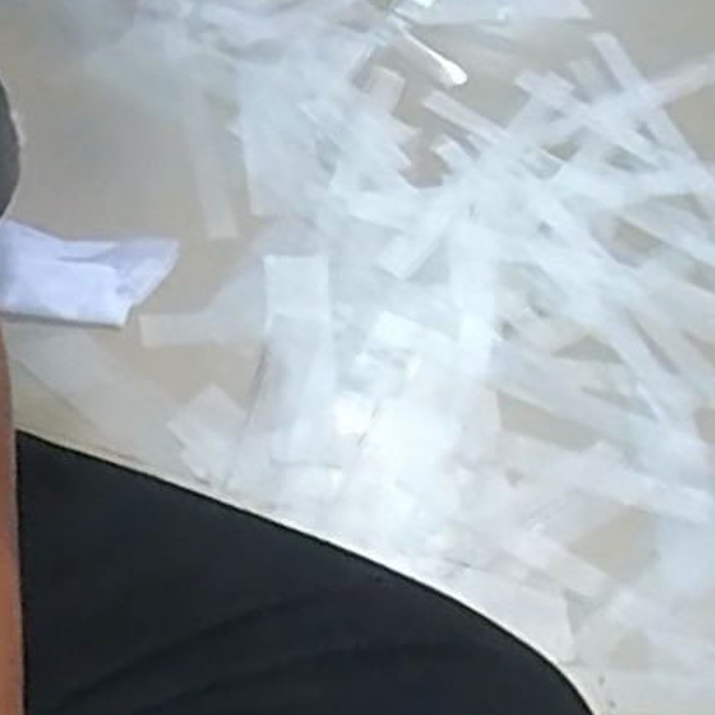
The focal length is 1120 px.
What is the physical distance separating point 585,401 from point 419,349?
0.103m

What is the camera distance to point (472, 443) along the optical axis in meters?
0.672

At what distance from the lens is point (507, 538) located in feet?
2.100

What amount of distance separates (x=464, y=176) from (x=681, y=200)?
5.94 inches

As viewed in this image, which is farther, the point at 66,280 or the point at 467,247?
the point at 467,247

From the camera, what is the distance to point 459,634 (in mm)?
407

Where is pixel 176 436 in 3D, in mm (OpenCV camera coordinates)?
(-103, 44, 633)

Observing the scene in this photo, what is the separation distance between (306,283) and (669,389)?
9.09 inches

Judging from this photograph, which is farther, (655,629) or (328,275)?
(328,275)

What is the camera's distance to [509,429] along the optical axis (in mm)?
680

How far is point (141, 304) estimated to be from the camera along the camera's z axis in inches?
26.61

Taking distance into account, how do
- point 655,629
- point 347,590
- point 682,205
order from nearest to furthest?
point 347,590
point 655,629
point 682,205

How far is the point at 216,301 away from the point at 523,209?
224mm

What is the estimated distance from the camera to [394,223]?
746mm

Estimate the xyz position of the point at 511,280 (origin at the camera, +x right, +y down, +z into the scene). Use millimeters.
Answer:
(98, -51, 732)

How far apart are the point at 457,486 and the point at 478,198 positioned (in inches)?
8.48

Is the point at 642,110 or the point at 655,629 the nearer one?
the point at 655,629

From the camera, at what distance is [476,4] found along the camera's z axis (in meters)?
0.886

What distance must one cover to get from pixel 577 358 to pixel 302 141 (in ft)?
0.782

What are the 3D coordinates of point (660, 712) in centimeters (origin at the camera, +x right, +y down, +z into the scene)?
(14.9, 17.5, 59.5)

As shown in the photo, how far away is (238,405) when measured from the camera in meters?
0.653

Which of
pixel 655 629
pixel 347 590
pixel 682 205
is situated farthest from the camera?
pixel 682 205

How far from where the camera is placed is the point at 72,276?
678 mm
